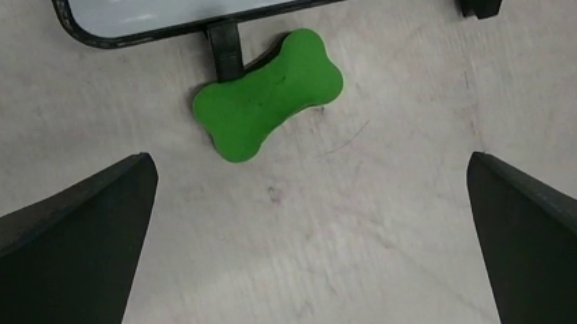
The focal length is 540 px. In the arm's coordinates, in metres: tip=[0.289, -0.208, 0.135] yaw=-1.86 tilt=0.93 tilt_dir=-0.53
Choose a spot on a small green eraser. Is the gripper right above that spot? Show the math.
Small green eraser: pixel (267, 93)
Going straight down, the gripper lands at: (243, 141)
Gap right in the image ≈ 0.011 m
Gap up in the image ≈ 0.023 m
Image right, in the arm's axes = (cos(yaw), sin(yaw)) = (cos(-1.86), sin(-1.86)) = (-0.285, -0.958)
Image up, in the arm's axes = (-sin(yaw), cos(yaw)) = (0.958, -0.285)
Move = gap right × image right + gap up × image up = 0.011 × (-0.285, -0.958) + 0.023 × (0.958, -0.285) = (0.019, -0.017) m
Target = tip + move = (0.289, -0.208) + (0.019, -0.017) = (0.308, -0.225) m
Distance to move = √(0.019² + (-0.017)²) = 0.025 m
Lined up (within 0.02 m)? 0.025 ≥ 0.02, so no
